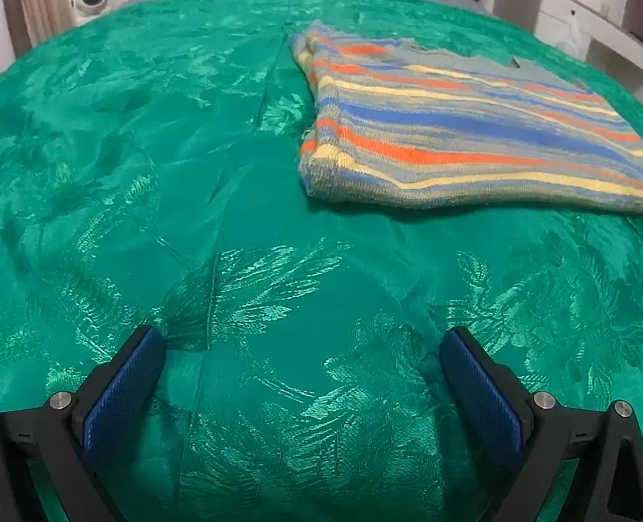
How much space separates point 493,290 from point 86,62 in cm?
41.3

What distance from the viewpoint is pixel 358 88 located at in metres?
0.176

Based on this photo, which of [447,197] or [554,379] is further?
[447,197]

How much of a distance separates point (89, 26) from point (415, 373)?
834 millimetres

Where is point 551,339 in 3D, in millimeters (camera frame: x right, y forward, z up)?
(94, 107, -34)

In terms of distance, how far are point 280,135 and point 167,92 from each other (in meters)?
0.096

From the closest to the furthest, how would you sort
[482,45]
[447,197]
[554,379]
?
[554,379], [447,197], [482,45]

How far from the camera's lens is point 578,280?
0.122m

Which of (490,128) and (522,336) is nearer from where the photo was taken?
(522,336)

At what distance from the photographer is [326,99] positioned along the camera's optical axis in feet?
0.538

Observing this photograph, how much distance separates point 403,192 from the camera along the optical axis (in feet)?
0.431

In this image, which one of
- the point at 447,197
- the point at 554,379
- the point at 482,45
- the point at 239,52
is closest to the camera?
the point at 554,379

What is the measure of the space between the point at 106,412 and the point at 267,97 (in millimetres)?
185

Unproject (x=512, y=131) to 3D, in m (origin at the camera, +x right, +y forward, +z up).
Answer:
(0.124, 0.171, 0.079)

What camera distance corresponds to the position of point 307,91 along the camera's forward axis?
0.188 m

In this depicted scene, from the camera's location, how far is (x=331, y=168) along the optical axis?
0.128 meters

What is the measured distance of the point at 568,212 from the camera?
14.6cm

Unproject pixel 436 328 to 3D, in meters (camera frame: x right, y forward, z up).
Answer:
(0.041, 0.111, -0.025)

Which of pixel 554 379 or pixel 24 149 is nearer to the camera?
pixel 554 379

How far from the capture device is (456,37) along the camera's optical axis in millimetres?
369

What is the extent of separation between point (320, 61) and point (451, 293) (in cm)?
17.6

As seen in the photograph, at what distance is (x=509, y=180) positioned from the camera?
0.143 meters

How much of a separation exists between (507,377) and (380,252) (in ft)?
0.220
